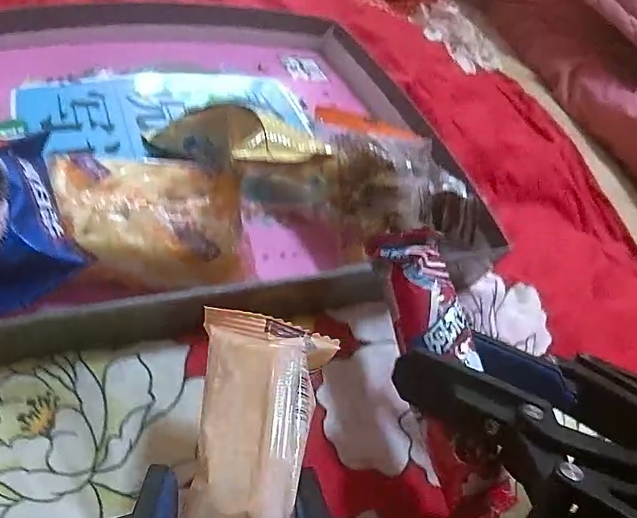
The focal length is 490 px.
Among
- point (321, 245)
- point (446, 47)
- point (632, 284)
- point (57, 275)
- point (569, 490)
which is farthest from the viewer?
point (446, 47)

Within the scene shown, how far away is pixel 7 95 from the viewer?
0.221 metres

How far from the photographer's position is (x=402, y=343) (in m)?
0.167

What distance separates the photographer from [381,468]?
0.582ft

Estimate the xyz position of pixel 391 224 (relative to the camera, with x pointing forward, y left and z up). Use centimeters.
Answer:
(21.7, -3.3, 1.6)

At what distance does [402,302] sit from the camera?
0.555 feet

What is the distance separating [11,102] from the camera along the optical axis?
0.717ft

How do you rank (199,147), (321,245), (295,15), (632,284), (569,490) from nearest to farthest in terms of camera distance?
(569,490) < (199,147) < (321,245) < (295,15) < (632,284)

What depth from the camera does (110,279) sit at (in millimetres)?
163

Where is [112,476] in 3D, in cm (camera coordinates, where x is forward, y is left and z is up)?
(13.7, 6.7, -7.0)

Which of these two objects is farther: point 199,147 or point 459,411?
point 199,147

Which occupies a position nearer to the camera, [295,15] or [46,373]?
[46,373]

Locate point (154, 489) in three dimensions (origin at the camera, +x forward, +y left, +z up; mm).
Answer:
(94, 36, -51)

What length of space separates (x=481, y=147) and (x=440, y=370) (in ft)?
0.894

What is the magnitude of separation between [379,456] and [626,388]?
10.7 centimetres

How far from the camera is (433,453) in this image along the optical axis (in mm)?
160

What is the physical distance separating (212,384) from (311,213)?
0.140 meters

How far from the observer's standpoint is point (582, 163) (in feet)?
1.480

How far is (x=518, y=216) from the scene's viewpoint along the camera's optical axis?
35.3 centimetres

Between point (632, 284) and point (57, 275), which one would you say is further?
point (632, 284)

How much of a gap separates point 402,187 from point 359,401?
0.313ft

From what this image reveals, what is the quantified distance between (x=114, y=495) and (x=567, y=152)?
49.6cm

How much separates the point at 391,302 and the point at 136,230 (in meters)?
0.094
